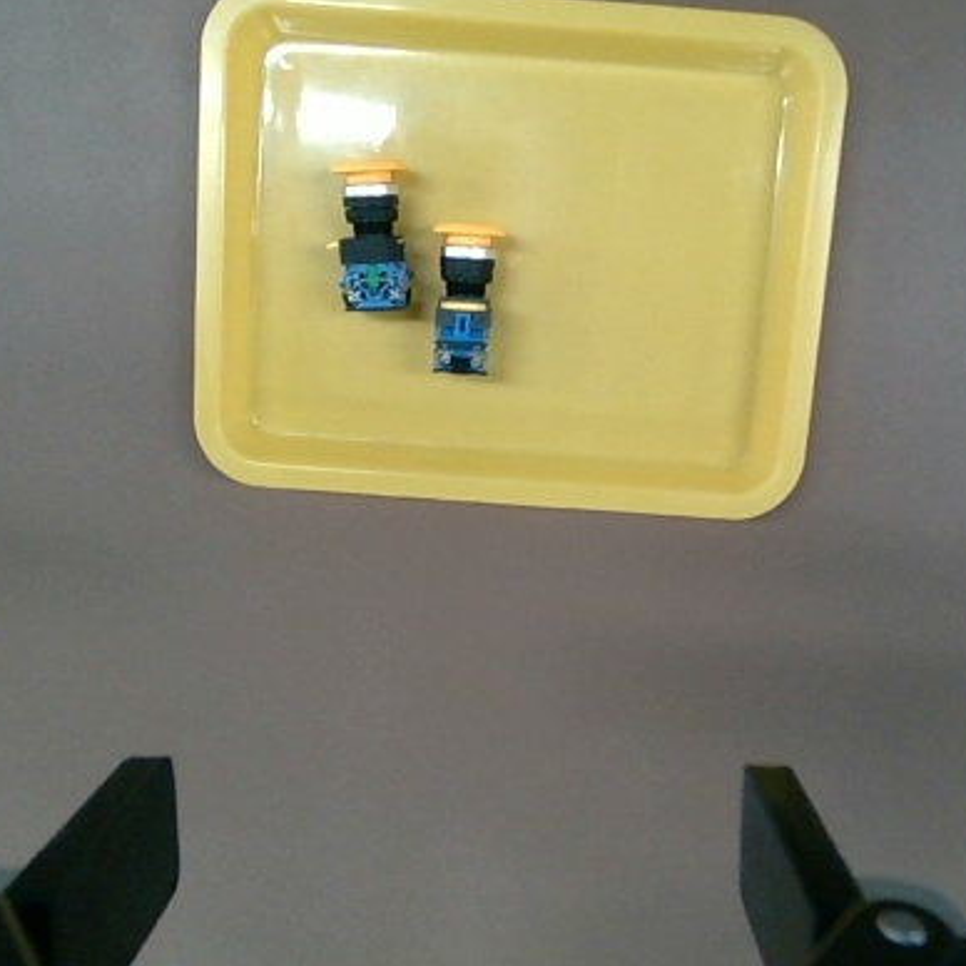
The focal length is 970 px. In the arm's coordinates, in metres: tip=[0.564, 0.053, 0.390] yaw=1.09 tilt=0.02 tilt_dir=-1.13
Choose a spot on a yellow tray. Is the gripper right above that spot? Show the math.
Yellow tray: pixel (651, 150)
Where the gripper would land: (514, 448)
Error right in the image ≈ 0.078 m
Error up in the image ≈ 0.165 m
Image right, in the arm's axes = (cos(yaw), sin(yaw)) = (cos(1.09), sin(1.09)) = (0.462, 0.887)
Image up, in the arm's axes = (-sin(yaw), cos(yaw)) = (-0.887, 0.462)
Move = error right × image right + error up × image up = 0.078 × (0.462, 0.887) + 0.165 × (-0.887, 0.462) = (-0.110, 0.145) m
New position = tip + move = (0.564, 0.053) + (-0.110, 0.145) = (0.454, 0.198) m
Distance to move = √((-0.110)² + 0.145²) = 0.182 m
Lined up (within 0.02 m)? 0.182 ≥ 0.02, so no
